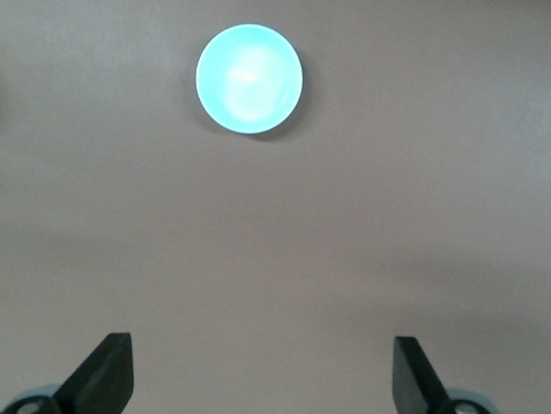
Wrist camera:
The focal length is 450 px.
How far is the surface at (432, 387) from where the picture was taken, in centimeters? 11.6 cm
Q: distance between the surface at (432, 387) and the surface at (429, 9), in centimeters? 50.1 cm
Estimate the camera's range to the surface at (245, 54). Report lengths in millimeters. 515 mm
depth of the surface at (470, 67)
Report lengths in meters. 0.514 m
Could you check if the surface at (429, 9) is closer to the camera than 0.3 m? No
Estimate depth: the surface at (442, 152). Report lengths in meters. 0.530 m
